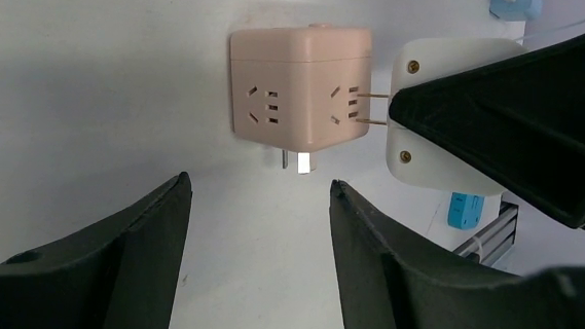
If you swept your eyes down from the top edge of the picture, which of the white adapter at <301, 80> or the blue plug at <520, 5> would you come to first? The blue plug
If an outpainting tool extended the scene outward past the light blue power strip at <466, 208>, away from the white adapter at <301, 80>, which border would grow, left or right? Right
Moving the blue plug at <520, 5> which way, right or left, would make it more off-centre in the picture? Right
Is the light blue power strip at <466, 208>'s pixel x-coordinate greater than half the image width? Yes
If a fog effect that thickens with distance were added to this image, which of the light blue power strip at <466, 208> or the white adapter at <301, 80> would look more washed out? The light blue power strip
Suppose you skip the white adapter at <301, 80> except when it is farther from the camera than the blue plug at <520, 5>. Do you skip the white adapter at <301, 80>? Yes
